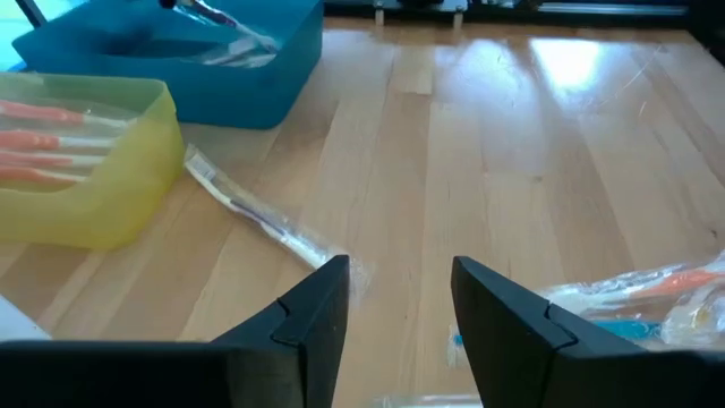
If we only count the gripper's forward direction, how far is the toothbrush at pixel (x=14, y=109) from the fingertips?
190 mm.
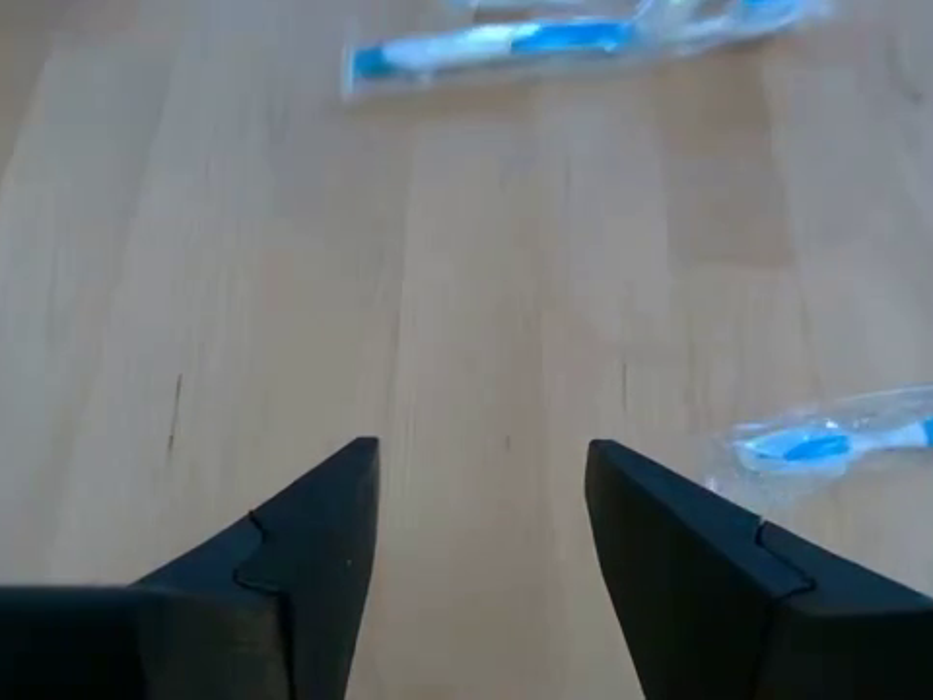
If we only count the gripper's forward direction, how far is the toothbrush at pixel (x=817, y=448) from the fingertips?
81 mm.
